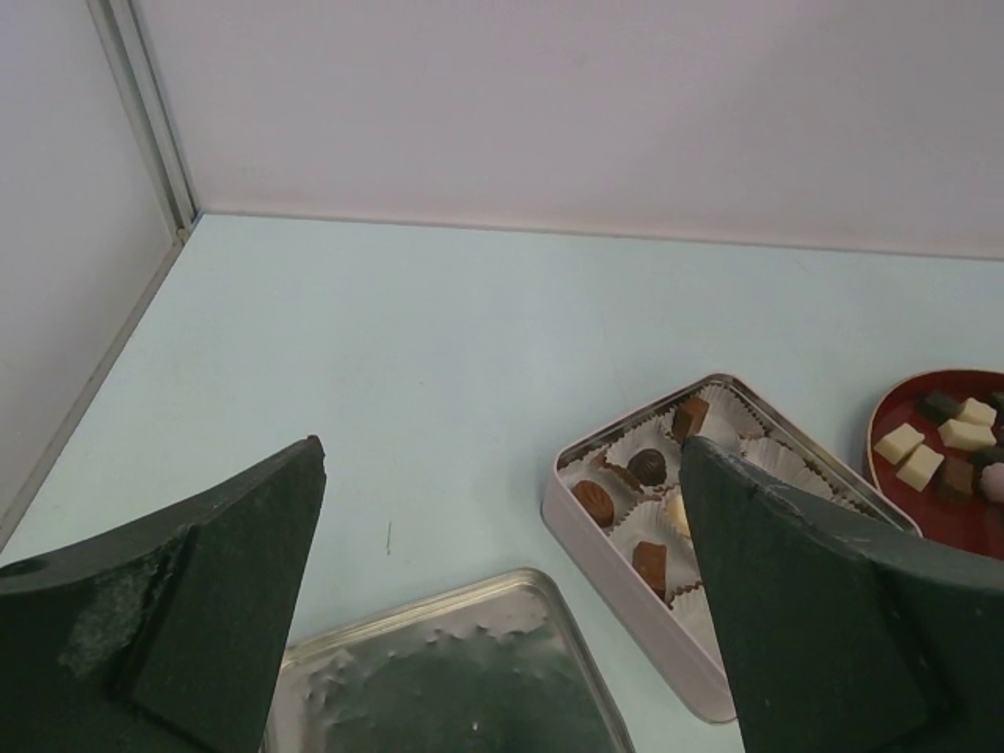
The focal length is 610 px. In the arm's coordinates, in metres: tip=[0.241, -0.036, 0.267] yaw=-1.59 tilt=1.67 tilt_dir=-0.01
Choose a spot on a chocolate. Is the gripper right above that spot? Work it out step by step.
Chocolate: pixel (647, 466)
Spot straight below the gripper: (470, 750)
Error right in the image ≈ 0.122 m
Error up in the image ≈ 0.184 m
Image right, in the arm's axes = (cos(yaw), sin(yaw)) = (cos(-1.59), sin(-1.59)) = (-0.019, -1.000)
Image up, in the arm's axes = (-sin(yaw), cos(yaw)) = (1.000, -0.019)
Move = error right * image right + error up * image up = 0.122 * (-0.019, -1.000) + 0.184 * (1.000, -0.019) = (0.182, -0.125) m
New position = tip + move = (0.241, -0.036) + (0.182, -0.125) = (0.423, -0.161) m
Length of the move = sqrt(0.182^2 + (-0.125)^2) = 0.221 m
Lined up (within 0.02 m)? 0.221 >= 0.02, so no
